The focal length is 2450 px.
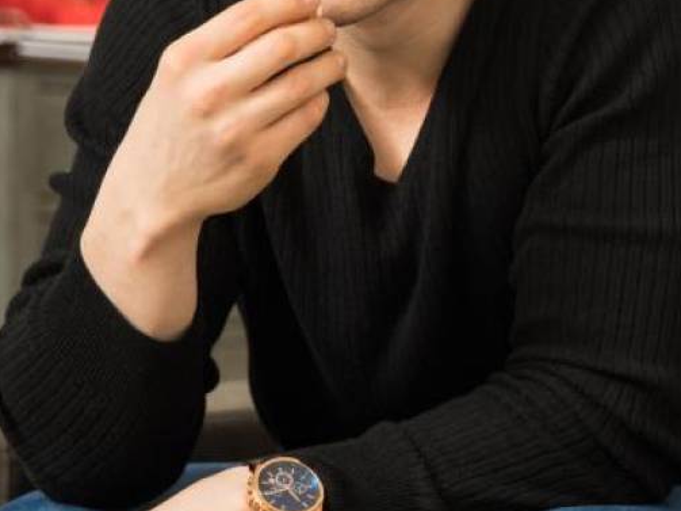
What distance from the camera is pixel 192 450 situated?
1944 millimetres

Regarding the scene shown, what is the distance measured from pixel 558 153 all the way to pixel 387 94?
16 cm

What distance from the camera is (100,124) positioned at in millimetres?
1849

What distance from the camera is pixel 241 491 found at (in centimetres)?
158

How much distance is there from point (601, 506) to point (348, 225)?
1.01 ft

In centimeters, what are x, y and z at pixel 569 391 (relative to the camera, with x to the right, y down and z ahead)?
(15, 9, 163)

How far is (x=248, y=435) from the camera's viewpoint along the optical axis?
212cm

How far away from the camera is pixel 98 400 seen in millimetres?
1698

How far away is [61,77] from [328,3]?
142 cm

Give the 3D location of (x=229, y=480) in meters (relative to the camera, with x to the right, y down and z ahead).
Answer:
(-0.07, 0.14, 1.59)

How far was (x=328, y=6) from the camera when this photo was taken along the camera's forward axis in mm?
1689

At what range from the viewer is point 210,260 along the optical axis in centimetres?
179

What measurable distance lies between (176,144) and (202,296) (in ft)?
0.71

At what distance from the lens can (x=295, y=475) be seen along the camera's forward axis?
160 centimetres

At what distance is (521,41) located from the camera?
1.77m

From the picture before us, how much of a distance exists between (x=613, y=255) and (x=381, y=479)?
222 millimetres

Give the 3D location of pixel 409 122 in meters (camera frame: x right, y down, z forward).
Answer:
(0.05, -0.10, 1.80)

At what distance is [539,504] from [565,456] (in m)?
0.04
